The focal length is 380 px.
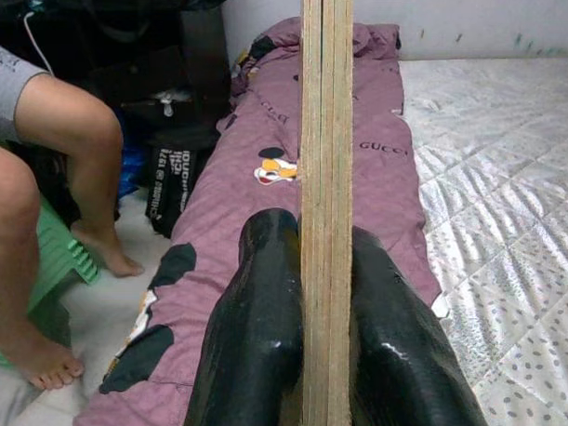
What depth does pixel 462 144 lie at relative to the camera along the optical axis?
2.673 feet

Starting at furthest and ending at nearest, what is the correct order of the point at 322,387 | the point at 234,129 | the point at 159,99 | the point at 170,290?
1. the point at 159,99
2. the point at 234,129
3. the point at 170,290
4. the point at 322,387

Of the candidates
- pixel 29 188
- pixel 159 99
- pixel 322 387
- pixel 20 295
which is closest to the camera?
pixel 322 387

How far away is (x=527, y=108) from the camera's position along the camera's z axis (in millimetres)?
935

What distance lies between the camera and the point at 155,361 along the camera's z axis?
0.433 meters

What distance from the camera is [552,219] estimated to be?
0.609 m

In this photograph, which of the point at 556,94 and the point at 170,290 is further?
the point at 556,94

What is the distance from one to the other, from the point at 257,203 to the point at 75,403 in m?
0.647

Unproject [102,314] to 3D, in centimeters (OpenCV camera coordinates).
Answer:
(-49.9, 28.0, 102.3)

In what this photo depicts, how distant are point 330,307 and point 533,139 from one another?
3.082 feet

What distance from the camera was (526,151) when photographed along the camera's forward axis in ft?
2.554

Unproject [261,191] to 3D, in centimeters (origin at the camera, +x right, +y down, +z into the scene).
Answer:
(-4.3, -4.0, 69.8)

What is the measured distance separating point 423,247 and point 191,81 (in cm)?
82.0

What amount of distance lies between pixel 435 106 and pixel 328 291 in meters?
1.029

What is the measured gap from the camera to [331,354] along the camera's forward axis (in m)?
0.064

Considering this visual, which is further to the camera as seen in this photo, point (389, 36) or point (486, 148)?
point (389, 36)

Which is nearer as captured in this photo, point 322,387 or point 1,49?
point 322,387

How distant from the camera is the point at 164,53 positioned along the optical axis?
102.0cm

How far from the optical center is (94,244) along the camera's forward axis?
100.1 cm

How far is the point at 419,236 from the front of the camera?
0.569 meters

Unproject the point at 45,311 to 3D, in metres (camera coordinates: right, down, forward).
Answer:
(-0.630, 0.259, 0.980)

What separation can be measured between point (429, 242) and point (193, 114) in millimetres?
830

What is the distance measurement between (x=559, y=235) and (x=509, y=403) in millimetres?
313
